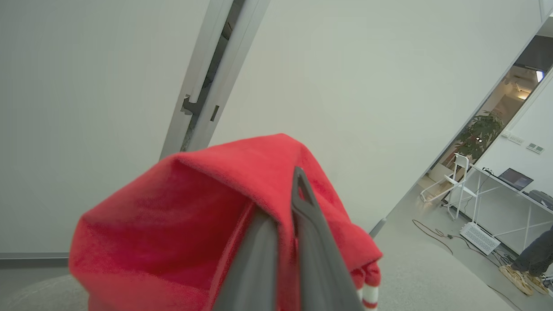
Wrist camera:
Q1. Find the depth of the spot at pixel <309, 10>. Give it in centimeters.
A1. approximately 40.9 cm

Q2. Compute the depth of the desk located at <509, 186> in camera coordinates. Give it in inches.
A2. approximately 102.8 in

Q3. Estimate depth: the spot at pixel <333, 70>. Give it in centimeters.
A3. approximately 50.2 cm

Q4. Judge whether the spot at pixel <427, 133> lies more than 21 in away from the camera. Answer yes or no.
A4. yes

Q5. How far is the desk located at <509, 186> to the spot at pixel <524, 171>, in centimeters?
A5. approximately 26.3 cm

